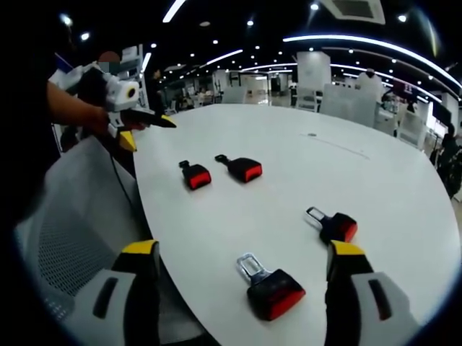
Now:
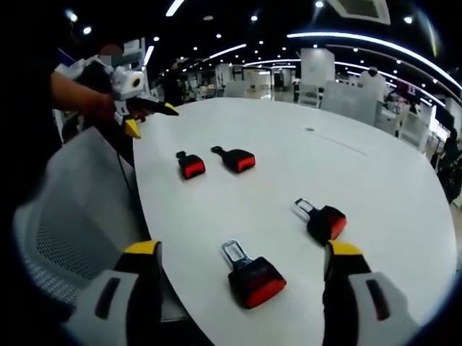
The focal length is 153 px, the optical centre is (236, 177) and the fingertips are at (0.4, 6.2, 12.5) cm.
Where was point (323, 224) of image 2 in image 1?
[335, 232]
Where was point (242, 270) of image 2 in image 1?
[260, 284]
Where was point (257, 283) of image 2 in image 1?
[277, 296]
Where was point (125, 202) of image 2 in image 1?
[126, 210]
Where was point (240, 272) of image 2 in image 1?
[258, 287]
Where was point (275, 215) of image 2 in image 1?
[287, 225]
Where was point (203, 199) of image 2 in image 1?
[211, 211]
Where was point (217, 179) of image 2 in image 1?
[224, 189]
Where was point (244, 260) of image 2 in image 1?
[261, 274]
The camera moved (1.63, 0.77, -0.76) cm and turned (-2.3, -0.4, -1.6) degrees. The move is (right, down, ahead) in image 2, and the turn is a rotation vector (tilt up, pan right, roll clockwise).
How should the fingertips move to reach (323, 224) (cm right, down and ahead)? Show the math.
Match in image 1: (335, 232)
Lens distortion: too large to triangulate
Depth by eye ≈ 16.7 cm
Right of the camera ≈ 11.1 cm
Down from the camera ≈ 6.1 cm
From the fingertips = (right, down, depth) - fingertips = (11.1, 6.1, 16.7) - (0.4, 6.2, 12.5) = (10.7, -0.1, 4.2) cm
Is that point where the fingertips would close? no
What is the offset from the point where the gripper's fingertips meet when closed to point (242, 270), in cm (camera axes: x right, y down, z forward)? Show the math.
Match in image 1: (260, 284)
Lens distortion: too large to triangulate
Depth by eye ≈ 13.3 cm
Right of the camera ≈ 0.6 cm
Down from the camera ≈ 9.4 cm
From the fingertips = (right, down, depth) - fingertips = (0.6, 9.4, 13.3) - (0.4, 6.2, 12.5) = (0.2, 3.2, 0.8) cm
Is that point where the fingertips would close? no
